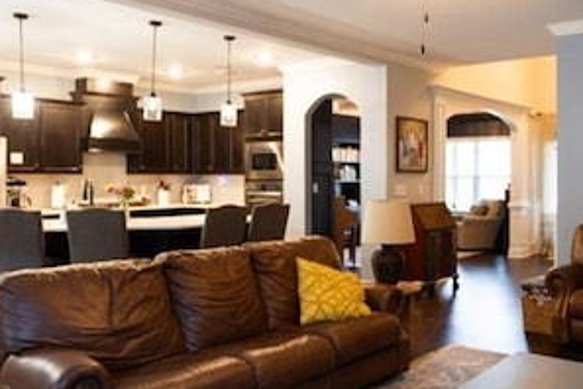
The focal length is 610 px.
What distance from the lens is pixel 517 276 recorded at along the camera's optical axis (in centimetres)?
778

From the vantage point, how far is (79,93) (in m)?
8.76

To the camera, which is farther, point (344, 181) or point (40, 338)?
point (344, 181)

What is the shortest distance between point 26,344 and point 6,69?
246 inches

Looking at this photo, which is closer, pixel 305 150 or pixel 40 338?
pixel 40 338

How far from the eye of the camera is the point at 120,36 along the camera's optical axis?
6.63 metres

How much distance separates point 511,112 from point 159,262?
722cm

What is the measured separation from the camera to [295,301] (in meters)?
3.82

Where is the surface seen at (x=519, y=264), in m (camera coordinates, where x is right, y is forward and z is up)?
(3.46, 8.78, -1.06)

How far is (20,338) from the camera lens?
3038 millimetres

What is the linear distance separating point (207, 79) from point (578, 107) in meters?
5.52

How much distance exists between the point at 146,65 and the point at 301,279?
5.27 metres

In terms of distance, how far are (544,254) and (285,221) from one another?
17.8 feet

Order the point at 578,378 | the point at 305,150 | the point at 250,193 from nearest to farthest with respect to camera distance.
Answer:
the point at 578,378 → the point at 305,150 → the point at 250,193

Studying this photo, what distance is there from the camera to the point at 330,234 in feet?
27.1

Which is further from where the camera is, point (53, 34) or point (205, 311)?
point (53, 34)

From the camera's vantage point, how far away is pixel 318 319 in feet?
12.2

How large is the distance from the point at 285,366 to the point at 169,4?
2.84 metres

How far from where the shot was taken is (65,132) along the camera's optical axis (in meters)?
8.62

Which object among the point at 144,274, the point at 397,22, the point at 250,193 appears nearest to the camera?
the point at 144,274

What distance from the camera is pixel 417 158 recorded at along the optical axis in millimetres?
7244

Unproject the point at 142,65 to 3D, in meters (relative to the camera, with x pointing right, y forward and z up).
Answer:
(-1.79, 8.28, 1.62)

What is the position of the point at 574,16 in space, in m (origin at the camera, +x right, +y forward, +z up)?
(2.44, 4.92, 1.55)
